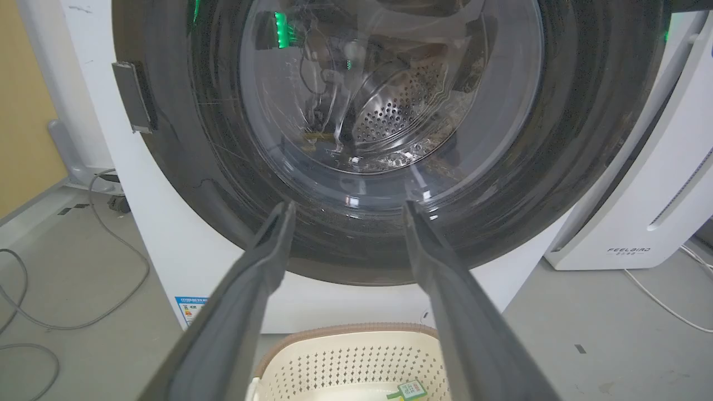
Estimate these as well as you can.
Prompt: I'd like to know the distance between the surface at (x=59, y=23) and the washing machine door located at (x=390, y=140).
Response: Looks like 88.9 cm.

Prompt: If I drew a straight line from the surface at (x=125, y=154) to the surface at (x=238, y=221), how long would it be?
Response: Looks like 14.2 cm.

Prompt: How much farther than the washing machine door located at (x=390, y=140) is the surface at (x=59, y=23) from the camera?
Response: 27.2 cm behind.

